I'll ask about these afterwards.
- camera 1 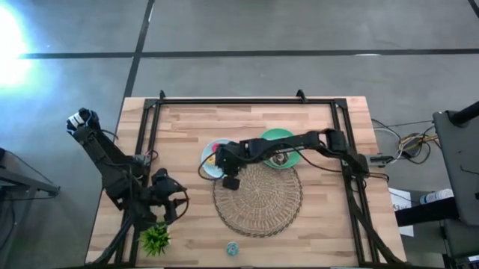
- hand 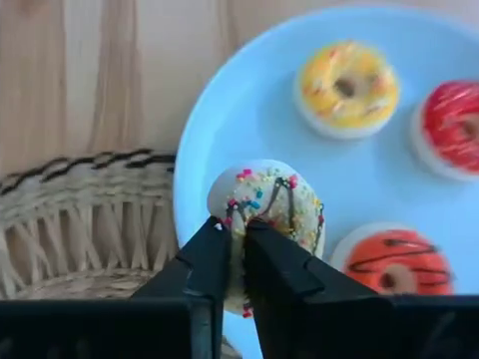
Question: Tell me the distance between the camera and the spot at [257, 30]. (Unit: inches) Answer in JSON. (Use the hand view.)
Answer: {"answer_in": 7.4}

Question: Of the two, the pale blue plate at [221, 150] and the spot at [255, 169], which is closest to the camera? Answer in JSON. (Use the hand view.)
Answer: {"answer": "spot at [255, 169]"}

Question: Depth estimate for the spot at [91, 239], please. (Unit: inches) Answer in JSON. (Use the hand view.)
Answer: {"answer_in": 6.3}

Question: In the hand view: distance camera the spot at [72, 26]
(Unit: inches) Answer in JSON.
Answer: {"answer_in": 7.2}

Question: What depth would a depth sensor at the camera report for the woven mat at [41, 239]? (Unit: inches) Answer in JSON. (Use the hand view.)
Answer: {"answer_in": 6.2}

